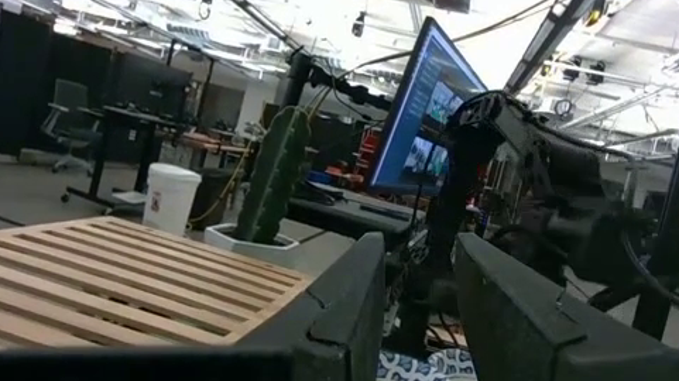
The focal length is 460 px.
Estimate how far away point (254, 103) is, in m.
5.319
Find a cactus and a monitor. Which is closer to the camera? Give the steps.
Cactus: at (280, 158), depth ≈ 70.4 cm
Monitor: at (439, 83), depth ≈ 123.4 cm
Comparison: 70.4 < 123.4
Closer: cactus
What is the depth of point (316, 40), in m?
5.149
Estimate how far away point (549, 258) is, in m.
0.445
